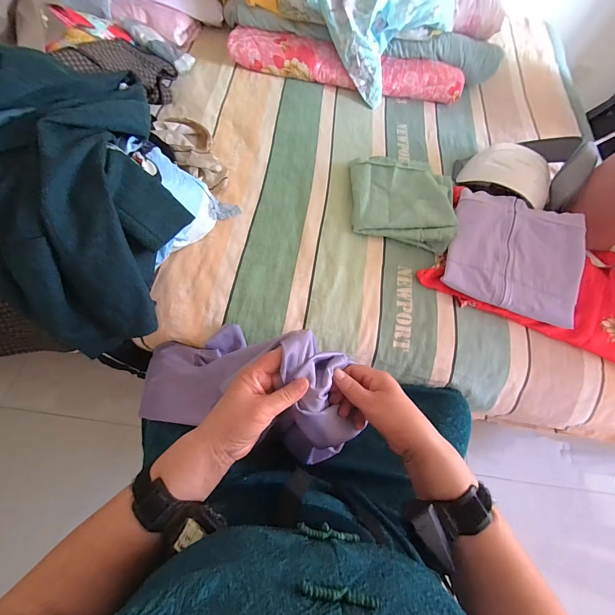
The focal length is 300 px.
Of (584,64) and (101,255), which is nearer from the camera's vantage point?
(101,255)

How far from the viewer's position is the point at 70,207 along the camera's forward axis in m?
0.524

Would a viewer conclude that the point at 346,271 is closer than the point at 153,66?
Yes

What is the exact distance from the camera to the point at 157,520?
0.292m

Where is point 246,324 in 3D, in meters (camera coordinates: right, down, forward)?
(-0.132, 0.037, 0.656)

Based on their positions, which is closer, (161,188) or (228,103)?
(161,188)

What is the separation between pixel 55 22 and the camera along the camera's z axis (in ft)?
2.329

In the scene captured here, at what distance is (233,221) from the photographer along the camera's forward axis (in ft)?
2.439

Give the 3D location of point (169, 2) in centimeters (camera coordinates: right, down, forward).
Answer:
(-41.7, -92.1, 91.0)

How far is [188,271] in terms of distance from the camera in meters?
0.687

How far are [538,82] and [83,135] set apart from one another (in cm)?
137.3

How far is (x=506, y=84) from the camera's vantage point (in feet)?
3.320

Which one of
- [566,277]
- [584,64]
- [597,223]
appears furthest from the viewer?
[584,64]

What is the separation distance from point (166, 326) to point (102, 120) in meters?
0.414

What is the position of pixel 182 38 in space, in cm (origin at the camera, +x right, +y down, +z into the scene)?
(-39.2, -84.6, 94.9)

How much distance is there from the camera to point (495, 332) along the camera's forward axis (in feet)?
2.239

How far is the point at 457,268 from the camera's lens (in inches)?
27.63

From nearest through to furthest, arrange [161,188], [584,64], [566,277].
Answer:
1. [161,188]
2. [566,277]
3. [584,64]

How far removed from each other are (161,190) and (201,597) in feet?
2.067

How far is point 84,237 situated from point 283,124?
0.629 meters

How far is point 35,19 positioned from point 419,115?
984mm

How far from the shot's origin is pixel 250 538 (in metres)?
0.256

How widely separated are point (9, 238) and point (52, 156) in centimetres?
16.4
